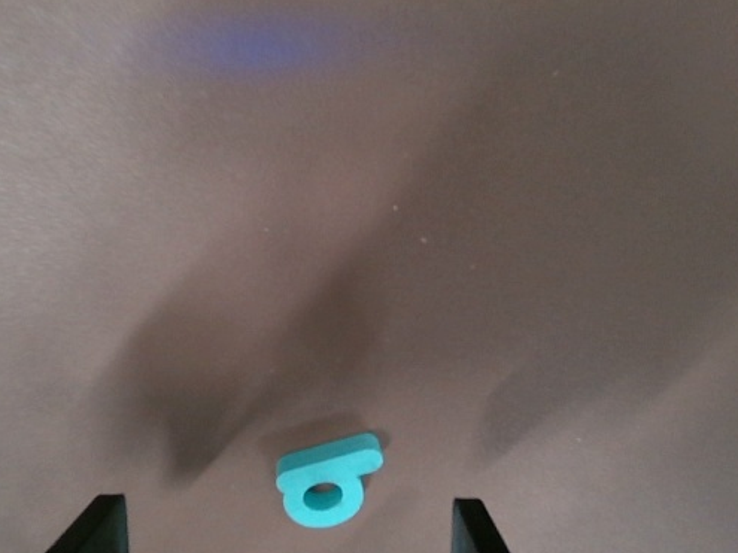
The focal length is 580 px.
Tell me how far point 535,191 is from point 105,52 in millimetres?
109

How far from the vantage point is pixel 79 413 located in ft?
0.510

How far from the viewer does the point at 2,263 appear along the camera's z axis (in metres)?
0.139

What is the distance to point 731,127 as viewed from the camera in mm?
155

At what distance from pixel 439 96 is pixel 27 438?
146mm

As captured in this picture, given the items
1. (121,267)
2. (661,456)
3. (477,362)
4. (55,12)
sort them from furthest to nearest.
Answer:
(661,456)
(477,362)
(121,267)
(55,12)

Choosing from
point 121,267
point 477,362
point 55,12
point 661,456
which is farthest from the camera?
point 661,456

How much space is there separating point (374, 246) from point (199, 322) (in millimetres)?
51

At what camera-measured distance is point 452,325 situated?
0.535 feet

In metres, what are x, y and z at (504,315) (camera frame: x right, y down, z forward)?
(0.038, 0.011, 0.164)

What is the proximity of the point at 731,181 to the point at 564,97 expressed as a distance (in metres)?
0.054

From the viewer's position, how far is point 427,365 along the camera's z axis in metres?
0.166

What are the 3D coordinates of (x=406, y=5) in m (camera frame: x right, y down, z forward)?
(0.008, -0.061, 0.134)

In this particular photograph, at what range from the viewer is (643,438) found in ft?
0.612

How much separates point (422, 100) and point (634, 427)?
0.122 m

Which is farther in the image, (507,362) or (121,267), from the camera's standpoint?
(507,362)

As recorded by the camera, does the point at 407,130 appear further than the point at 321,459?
No

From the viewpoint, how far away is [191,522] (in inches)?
6.82

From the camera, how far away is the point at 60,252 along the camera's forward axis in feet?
0.461

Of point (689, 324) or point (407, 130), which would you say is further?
point (689, 324)

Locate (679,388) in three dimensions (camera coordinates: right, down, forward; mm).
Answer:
(96, 35, 182)

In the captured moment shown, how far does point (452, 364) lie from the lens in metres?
0.167

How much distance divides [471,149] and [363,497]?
0.359 ft
